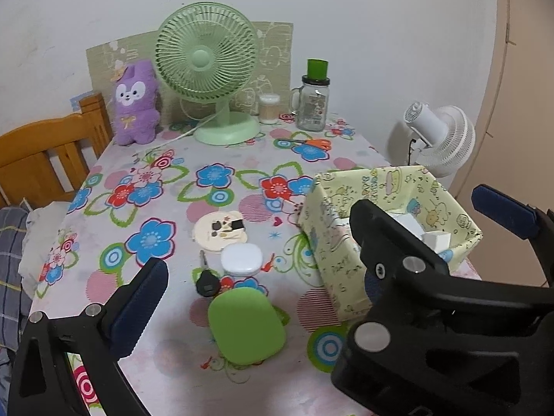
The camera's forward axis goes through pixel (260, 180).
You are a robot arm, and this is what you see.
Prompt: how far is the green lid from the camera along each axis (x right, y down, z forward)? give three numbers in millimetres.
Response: [128, -293, 510]

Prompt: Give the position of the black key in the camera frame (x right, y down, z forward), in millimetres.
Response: [-70, 113, 271]

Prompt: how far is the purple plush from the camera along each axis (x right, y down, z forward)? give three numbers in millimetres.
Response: [-325, -211, 506]

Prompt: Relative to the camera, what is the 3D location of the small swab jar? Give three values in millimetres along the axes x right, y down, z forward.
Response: [12, -222, 616]

